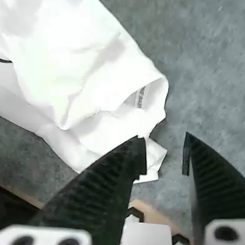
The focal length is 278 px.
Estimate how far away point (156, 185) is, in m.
0.270
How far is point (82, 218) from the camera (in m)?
0.081
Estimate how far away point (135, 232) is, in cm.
25.3
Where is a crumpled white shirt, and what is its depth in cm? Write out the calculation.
Position in the image: (63, 62)
Opposite edges: (22, 127), (107, 10)
Span in the image = √((107 - 22)² + (127 - 10)²) = 145 px
Actual span ≈ 13.4 cm
Depth = focal length · actual span / span in the image = 278 · 13.4 / 145 = 25.7 cm
